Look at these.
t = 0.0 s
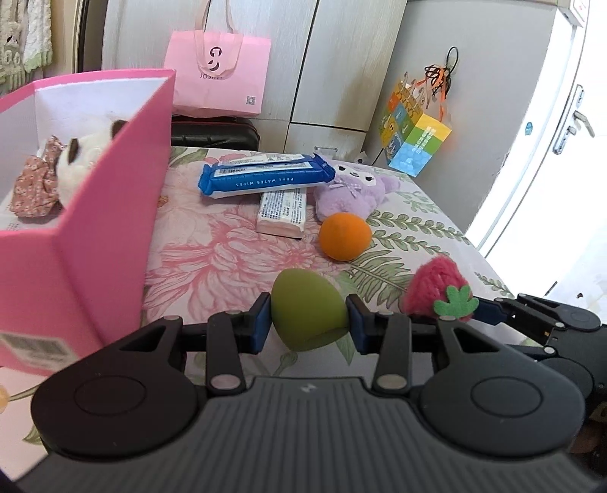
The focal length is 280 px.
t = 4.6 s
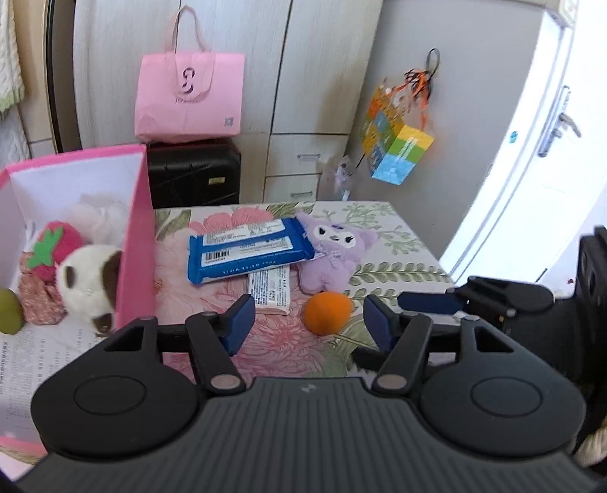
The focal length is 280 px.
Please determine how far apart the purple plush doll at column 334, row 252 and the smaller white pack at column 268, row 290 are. Between the purple plush doll at column 334, row 252 and the smaller white pack at column 268, row 290, the distance is 0.084m.
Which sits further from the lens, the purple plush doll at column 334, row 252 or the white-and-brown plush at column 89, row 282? As for the white-and-brown plush at column 89, row 282 and the purple plush doll at column 334, row 252, the farther away is the purple plush doll.
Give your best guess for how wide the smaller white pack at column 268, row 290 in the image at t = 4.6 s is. Edge to edge, the smaller white pack at column 268, row 290 in the image at t = 4.6 s spans 0.041m.
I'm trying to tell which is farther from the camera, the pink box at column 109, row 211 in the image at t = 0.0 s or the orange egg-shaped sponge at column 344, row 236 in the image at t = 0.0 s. Of the pink box at column 109, row 211 in the image at t = 0.0 s and the orange egg-shaped sponge at column 344, row 236 in the image at t = 0.0 s, the more distant from the viewpoint is the orange egg-shaped sponge.
